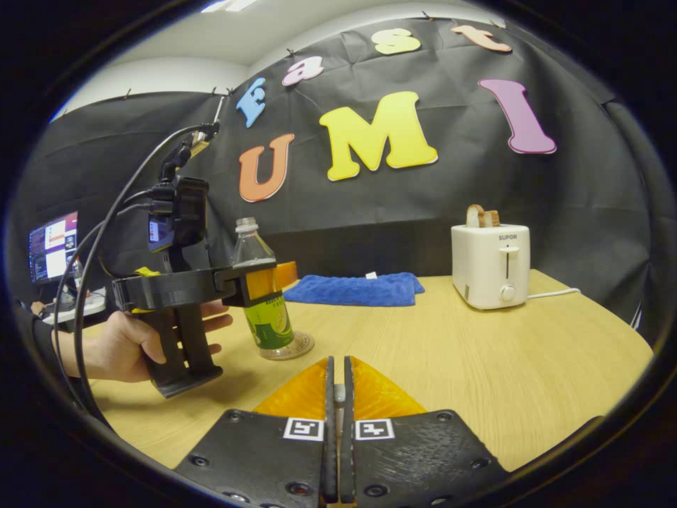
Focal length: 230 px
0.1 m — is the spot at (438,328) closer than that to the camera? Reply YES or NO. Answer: NO
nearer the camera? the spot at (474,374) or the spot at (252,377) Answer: the spot at (474,374)
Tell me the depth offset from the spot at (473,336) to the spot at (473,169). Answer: around 0.214 m
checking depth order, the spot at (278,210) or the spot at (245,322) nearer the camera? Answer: the spot at (245,322)
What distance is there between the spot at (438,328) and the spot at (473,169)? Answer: around 0.464 m
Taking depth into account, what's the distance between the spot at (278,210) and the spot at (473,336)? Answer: around 0.765 m
